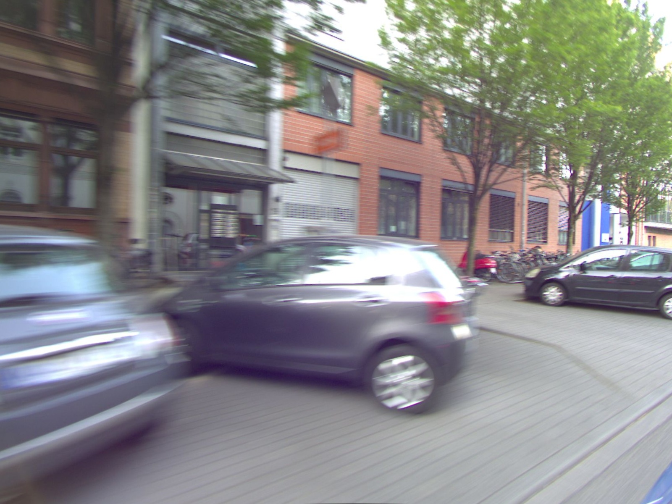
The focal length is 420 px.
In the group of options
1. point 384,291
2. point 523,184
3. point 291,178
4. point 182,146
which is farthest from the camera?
point 523,184

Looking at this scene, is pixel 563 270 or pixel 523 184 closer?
pixel 563 270

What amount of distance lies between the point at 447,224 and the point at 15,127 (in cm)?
1493

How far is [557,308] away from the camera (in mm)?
9134

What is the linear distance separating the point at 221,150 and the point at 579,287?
10152 mm

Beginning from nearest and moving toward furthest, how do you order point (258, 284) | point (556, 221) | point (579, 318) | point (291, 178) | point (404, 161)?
point (258, 284)
point (579, 318)
point (291, 178)
point (404, 161)
point (556, 221)

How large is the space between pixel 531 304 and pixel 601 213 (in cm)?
2333

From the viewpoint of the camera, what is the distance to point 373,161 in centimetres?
1521

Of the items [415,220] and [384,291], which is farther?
[415,220]

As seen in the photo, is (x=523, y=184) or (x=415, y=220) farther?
(x=523, y=184)

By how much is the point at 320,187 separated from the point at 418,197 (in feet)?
15.8

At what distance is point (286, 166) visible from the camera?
13.3 meters

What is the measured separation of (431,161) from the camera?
1705 cm

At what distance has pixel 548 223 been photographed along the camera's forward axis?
23.3 m

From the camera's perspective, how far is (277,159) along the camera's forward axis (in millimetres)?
12898

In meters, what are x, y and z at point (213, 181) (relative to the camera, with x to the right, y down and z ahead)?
(-3.50, -1.95, 12.12)

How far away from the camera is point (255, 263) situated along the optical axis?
4.34m

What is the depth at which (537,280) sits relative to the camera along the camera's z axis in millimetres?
10336

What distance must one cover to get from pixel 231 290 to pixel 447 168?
49.7 ft

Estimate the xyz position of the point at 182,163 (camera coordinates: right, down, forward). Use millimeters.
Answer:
(-3613, -2022, 10014)

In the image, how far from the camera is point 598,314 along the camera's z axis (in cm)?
898

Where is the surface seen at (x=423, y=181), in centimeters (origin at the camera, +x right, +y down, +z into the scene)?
(356, -277, 1683)

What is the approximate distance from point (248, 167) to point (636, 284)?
10.0 metres
